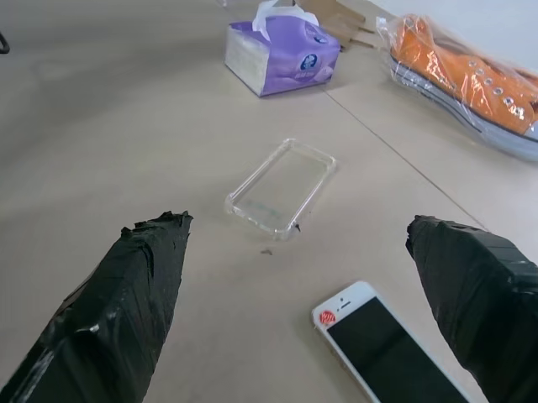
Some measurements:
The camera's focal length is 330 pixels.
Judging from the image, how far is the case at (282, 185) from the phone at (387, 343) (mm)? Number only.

157

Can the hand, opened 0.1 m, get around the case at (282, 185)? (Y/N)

Y.

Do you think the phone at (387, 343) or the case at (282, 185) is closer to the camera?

phone

